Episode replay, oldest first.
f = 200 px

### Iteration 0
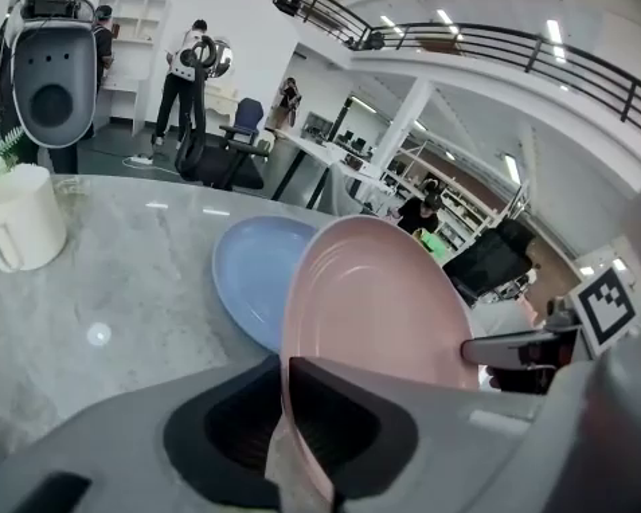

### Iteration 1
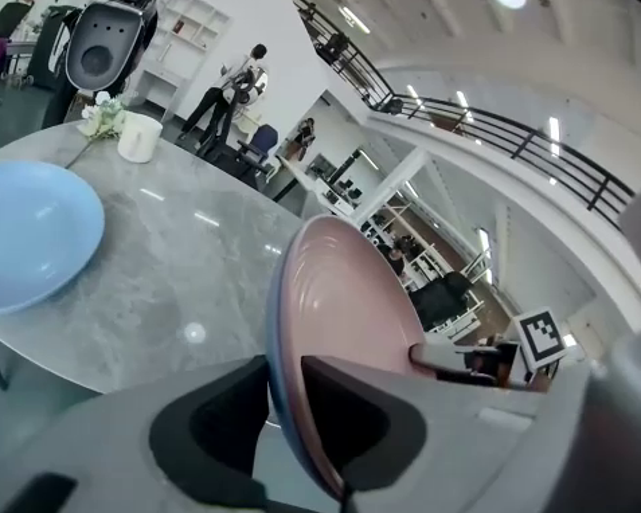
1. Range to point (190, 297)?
0.250 m
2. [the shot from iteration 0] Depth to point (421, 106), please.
2.839 m
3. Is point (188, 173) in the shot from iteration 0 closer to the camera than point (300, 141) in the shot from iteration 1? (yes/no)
Yes
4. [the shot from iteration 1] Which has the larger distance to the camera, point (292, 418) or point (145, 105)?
Point (145, 105)
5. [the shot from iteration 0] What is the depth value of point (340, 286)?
0.161 m
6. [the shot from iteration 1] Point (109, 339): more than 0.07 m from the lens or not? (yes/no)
Yes
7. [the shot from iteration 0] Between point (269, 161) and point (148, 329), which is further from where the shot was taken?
Point (269, 161)
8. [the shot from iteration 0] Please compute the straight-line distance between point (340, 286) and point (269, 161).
3.522 m
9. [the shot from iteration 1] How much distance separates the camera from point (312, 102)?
3.192 m
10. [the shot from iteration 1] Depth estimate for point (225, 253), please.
0.368 m
